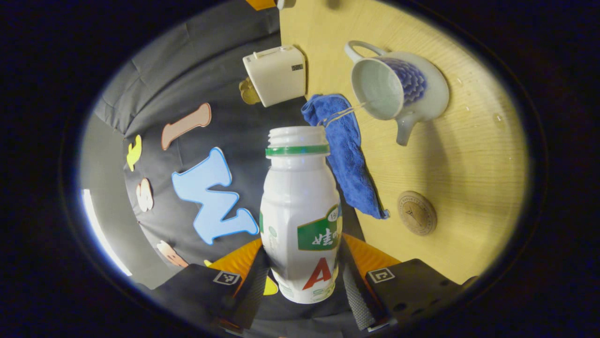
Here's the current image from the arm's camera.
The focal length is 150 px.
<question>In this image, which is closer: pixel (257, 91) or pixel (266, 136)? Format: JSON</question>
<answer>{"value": "pixel (257, 91)"}</answer>
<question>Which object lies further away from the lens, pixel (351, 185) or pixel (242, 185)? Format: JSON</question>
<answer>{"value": "pixel (242, 185)"}</answer>
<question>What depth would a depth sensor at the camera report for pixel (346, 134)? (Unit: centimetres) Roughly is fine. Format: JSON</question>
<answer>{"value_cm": 35}</answer>
